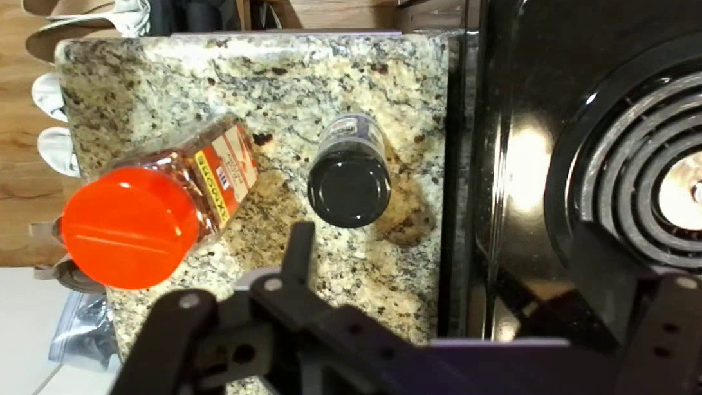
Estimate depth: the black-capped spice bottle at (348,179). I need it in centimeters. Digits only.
24.1
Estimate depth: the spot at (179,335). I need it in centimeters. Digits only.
9.6
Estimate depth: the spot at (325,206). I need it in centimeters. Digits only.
24.7
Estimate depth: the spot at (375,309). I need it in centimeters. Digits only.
39.6
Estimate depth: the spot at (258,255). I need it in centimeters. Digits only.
38.2
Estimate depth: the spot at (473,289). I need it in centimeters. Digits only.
31.8
